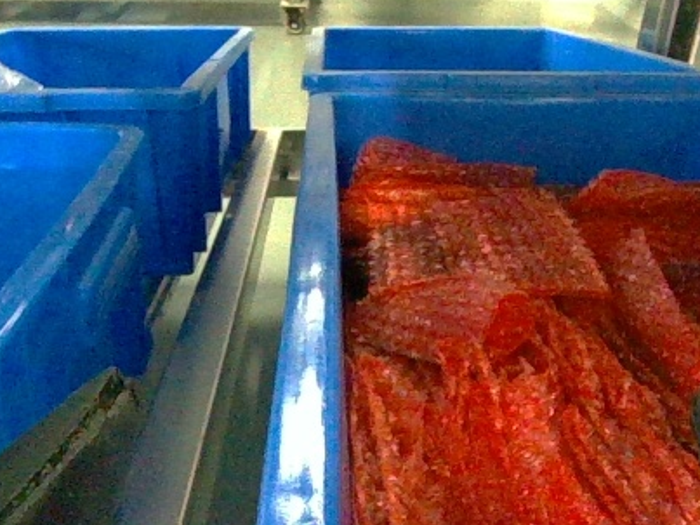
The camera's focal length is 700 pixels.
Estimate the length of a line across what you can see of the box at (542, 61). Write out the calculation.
Actual size ≈ 35.9 cm
Opposite edges: (308, 60), (678, 62)
Size in the image = sqrt((678 - 308)^2 + (62 - 60)^2) = 370 px
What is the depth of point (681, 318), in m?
0.370
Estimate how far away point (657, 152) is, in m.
0.597
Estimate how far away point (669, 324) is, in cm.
37.3
